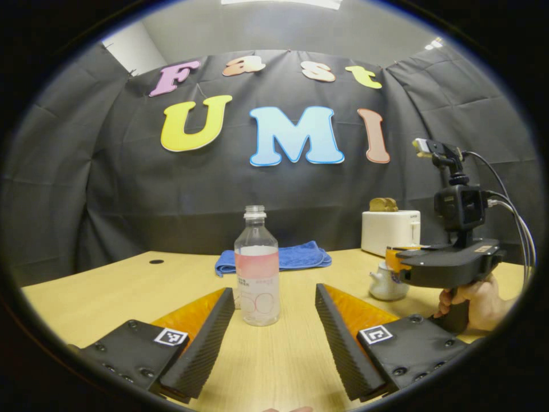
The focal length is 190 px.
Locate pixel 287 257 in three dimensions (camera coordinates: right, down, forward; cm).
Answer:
(4.4, 19.0, 56.9)

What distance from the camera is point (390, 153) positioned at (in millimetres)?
720

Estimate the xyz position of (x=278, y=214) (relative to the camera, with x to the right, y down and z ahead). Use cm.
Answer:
(1.4, 3.5, 68.2)

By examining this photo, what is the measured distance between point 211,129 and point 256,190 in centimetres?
37.9

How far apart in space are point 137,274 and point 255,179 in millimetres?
575

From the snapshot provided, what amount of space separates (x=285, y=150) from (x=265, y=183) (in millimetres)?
170

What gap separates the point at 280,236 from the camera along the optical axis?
68.6 cm

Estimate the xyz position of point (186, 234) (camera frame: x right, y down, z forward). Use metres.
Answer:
(-0.368, 0.136, 0.690)

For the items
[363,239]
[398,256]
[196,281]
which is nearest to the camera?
[398,256]

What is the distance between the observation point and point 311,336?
0.200 metres

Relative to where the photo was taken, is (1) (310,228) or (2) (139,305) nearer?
(2) (139,305)

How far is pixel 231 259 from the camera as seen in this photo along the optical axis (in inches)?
22.05

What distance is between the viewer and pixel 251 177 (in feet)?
2.255

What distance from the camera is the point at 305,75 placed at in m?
0.730

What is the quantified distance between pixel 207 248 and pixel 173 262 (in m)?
0.163

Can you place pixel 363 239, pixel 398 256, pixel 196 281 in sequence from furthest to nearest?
pixel 363 239
pixel 196 281
pixel 398 256

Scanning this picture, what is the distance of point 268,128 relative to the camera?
69.3 cm

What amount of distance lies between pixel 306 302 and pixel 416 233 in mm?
433

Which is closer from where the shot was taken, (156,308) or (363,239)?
(156,308)

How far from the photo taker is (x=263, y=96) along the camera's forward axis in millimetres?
720

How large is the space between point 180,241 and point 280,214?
0.441 meters

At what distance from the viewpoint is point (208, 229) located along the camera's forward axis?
69.0 cm

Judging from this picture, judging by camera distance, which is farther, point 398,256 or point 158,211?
point 158,211
